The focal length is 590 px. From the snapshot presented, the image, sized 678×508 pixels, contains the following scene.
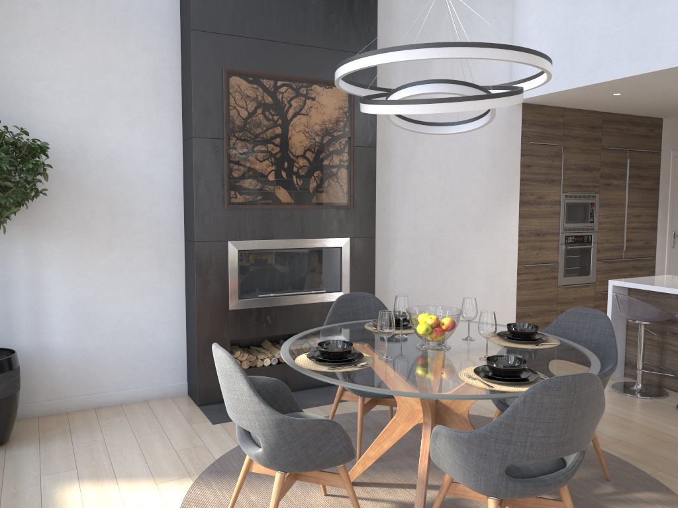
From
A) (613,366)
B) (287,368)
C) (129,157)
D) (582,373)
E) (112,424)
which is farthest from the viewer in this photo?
(287,368)

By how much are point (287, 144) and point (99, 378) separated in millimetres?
2195

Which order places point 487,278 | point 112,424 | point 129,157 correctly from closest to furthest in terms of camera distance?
1. point 112,424
2. point 129,157
3. point 487,278

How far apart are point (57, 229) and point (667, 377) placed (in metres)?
4.77

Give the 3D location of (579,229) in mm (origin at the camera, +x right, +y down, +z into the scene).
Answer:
(2636, -273, 6450)

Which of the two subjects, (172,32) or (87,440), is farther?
(172,32)

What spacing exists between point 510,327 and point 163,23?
10.6ft

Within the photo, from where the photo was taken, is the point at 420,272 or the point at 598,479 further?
the point at 420,272

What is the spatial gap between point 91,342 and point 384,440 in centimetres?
237

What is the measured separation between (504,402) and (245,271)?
211 centimetres

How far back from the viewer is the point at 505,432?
2.04m

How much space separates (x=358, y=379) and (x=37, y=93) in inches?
120

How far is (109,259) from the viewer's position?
166 inches

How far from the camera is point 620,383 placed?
481 cm

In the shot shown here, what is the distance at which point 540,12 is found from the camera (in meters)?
5.47

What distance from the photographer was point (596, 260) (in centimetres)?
661

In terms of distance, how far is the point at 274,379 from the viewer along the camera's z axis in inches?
113

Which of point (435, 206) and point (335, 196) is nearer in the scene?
point (335, 196)

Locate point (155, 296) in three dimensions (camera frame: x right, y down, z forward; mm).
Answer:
(-1373, 319, 4388)

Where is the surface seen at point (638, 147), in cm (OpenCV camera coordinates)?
(346, -123, 679)

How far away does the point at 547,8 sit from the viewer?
5.40 m

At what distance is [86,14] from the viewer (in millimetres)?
4028

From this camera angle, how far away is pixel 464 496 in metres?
2.46
